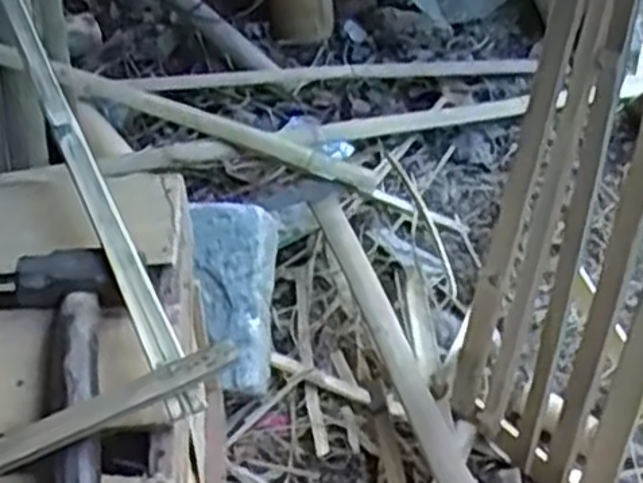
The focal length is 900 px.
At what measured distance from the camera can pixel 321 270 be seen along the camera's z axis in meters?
1.103

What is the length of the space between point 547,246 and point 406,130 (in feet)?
1.532

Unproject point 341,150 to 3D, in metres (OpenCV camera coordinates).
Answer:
(0.027, -0.122, 1.214)

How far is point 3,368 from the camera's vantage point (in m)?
0.565

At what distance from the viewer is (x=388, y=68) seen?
4.471 feet

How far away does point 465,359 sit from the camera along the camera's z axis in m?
0.921

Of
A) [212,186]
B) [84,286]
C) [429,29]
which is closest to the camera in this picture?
[84,286]

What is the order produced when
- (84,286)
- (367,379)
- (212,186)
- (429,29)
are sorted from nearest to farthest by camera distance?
(84,286), (367,379), (212,186), (429,29)

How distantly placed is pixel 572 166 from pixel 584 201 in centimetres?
3.2

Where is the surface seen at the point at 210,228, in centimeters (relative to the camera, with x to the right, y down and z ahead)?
(-11.3, -1.3, 93.3)

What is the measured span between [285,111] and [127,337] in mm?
759

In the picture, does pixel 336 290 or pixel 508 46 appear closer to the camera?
pixel 336 290

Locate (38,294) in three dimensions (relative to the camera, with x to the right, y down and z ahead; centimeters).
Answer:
(-18.1, 3.4, 58.8)

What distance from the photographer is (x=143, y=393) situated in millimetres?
507

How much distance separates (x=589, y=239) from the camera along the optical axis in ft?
2.546

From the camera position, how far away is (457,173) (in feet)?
4.019

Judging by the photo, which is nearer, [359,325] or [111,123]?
[359,325]

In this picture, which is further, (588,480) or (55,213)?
(588,480)

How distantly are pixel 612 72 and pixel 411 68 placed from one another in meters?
0.676

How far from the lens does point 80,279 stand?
0.585 metres

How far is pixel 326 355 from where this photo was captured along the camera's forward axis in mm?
1018

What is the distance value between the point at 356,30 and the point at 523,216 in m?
0.675

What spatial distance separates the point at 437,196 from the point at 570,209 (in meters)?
0.410
